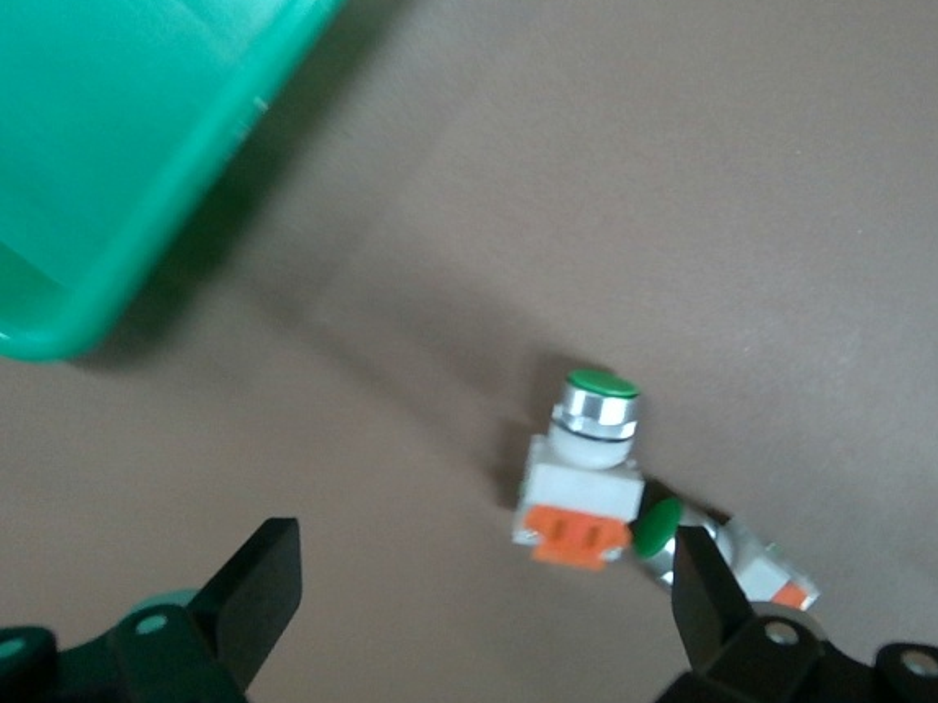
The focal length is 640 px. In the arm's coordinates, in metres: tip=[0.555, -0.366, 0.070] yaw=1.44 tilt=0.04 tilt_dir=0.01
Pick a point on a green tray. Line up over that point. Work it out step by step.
Green tray: pixel (151, 36)
Going straight down, the gripper lands at: (499, 460)
Gap right in the picture ≈ -0.113 m
Gap up in the picture ≈ 0.154 m
Picture right, in the arm's axes = (cos(yaw), sin(yaw)) = (cos(1.44), sin(1.44)) = (0.130, 0.991)
Picture up, in the arm's axes = (-sin(yaw), cos(yaw)) = (-0.991, 0.130)
Move = gap right × picture right + gap up × picture up = -0.113 × (0.130, 0.991) + 0.154 × (-0.991, 0.130) = (-0.167, -0.092) m
Goal = tip + move = (0.555, -0.366) + (-0.167, -0.092) = (0.388, -0.458) m
Distance to move = √((-0.167)² + (-0.092)²) = 0.191 m
Already lined up (within 0.02 m)? 0.191 ≥ 0.02, so no
